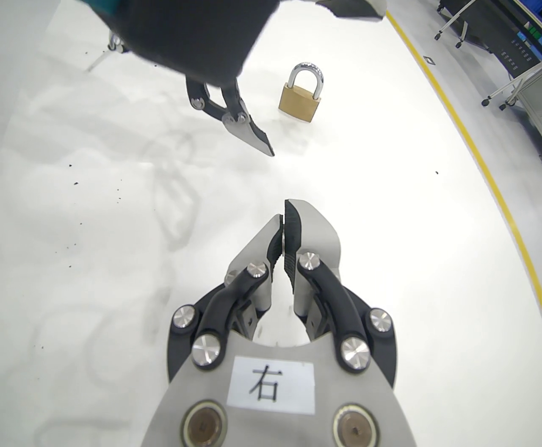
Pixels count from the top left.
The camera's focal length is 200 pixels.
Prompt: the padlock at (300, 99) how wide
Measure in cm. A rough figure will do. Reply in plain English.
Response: Probably around 4 centimetres.

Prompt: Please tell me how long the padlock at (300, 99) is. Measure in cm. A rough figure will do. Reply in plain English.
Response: It's about 6 centimetres long.

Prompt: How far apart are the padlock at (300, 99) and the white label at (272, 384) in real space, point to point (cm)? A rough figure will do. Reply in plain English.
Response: Around 25 centimetres, point to point.

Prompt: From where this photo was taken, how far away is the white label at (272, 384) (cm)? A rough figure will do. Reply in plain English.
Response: I'd say 5 centimetres.

